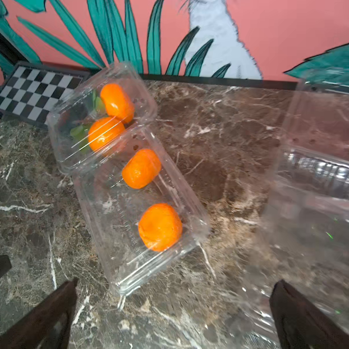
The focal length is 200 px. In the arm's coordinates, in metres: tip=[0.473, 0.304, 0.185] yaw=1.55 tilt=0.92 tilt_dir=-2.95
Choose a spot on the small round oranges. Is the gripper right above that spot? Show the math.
Small round oranges: pixel (160, 226)
Spot straight below the gripper: (210, 280)
Gap right in the picture: about -0.051 m
Gap up in the picture: about 0.057 m
Picture right, in the arm's axes = (cos(yaw), sin(yaw)) = (cos(1.55), sin(1.55)) = (0.021, 1.000)
Picture up, in the arm's axes = (-sin(yaw), cos(yaw)) = (-1.000, 0.021)
Move = gap right * picture right + gap up * picture up = -0.051 * (0.021, 1.000) + 0.057 * (-1.000, 0.021) = (-0.058, -0.050) m
Target = tip + move = (0.473, 0.304) + (-0.058, -0.050) = (0.415, 0.254) m
Distance to move = sqrt((-0.058)^2 + (-0.050)^2) = 0.077 m
Lined up (within 0.02 m)? 0.077 >= 0.02, so no
